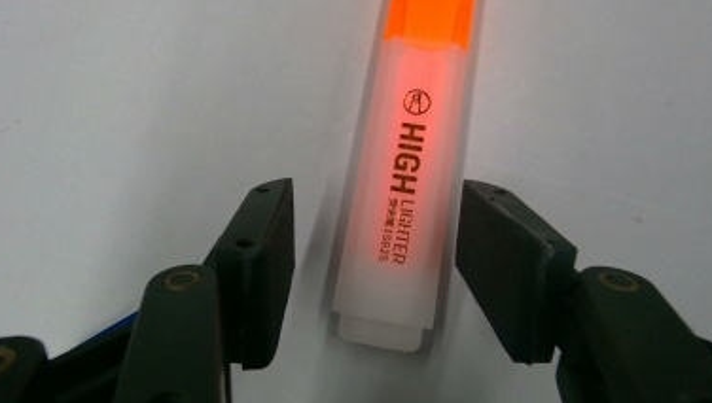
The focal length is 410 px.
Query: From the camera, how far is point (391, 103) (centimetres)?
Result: 9.8
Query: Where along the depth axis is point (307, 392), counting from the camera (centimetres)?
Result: 11.0
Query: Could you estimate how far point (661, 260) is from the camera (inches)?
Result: 4.6
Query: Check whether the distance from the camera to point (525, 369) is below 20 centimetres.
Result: Yes
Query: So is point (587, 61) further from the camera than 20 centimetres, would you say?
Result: No
